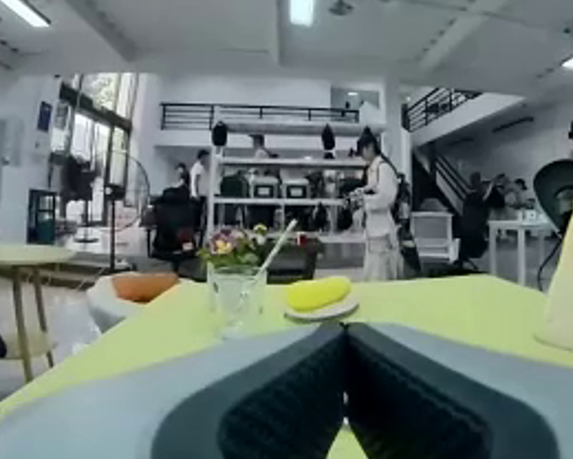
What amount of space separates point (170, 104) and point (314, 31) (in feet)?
8.80

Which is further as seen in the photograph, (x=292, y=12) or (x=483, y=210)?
(x=483, y=210)

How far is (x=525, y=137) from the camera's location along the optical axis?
4312 millimetres

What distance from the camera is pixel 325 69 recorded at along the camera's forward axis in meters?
3.82

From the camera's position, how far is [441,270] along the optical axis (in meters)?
3.36

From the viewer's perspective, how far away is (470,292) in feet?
2.19

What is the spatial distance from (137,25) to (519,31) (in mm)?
4253

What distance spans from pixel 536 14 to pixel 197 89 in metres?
4.69

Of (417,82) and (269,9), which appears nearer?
(269,9)

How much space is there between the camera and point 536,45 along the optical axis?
2.80 metres

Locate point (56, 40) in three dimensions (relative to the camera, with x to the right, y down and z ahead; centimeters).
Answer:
(-281.4, -204.2, 320.8)

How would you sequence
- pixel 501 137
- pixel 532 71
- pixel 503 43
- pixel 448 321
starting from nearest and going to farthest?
pixel 448 321, pixel 503 43, pixel 532 71, pixel 501 137

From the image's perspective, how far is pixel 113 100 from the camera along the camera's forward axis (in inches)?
185.06

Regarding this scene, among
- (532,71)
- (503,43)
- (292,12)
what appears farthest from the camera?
(532,71)

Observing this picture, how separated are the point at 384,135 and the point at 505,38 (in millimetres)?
1872

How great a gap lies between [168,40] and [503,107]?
4741 mm

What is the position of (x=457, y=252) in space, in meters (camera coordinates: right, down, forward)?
(1.762, 0.294, 3.214)

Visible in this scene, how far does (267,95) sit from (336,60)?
55.03 inches

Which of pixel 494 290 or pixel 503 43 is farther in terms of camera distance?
pixel 503 43

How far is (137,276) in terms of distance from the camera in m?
2.77

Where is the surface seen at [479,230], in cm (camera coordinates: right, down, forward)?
(223.8, 8.2, 351.1)

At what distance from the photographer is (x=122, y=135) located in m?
4.88

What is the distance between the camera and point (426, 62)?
3567 millimetres
